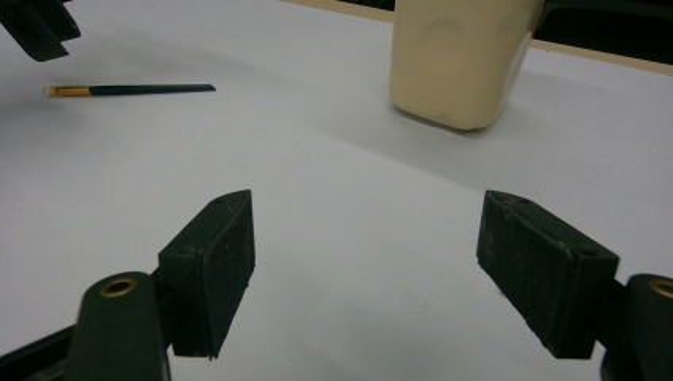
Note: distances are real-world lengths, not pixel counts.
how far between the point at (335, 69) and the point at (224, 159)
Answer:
Around 0.156 m.
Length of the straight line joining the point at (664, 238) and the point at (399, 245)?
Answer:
Around 0.144 m.
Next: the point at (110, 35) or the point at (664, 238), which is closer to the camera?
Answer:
The point at (664, 238).
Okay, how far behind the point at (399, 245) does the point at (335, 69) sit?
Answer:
Around 0.149 m.
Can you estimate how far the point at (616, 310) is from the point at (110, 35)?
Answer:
Around 0.506 m.
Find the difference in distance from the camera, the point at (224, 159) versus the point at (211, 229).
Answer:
Around 0.165 m.
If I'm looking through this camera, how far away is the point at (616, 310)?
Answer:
Around 0.066 m.
